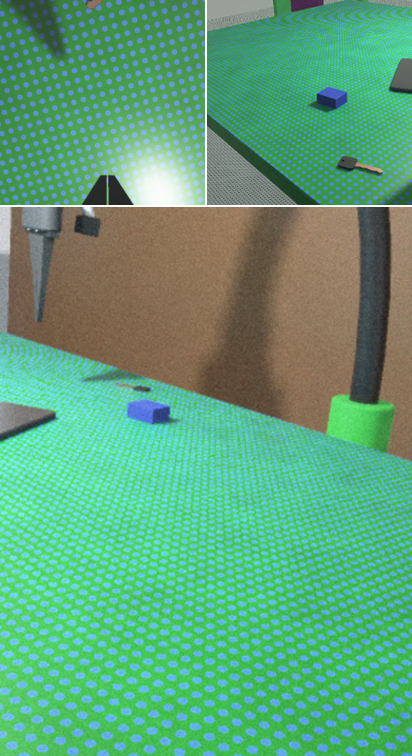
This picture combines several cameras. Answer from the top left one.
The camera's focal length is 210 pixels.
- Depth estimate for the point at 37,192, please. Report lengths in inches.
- About 8.5 inches
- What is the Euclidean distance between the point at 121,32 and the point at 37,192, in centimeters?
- About 18.2 centimeters
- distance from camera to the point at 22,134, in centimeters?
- About 20.9 centimeters
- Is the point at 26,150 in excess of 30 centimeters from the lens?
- No
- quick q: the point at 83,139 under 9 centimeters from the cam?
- No
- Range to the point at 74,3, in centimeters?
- About 19.4 centimeters
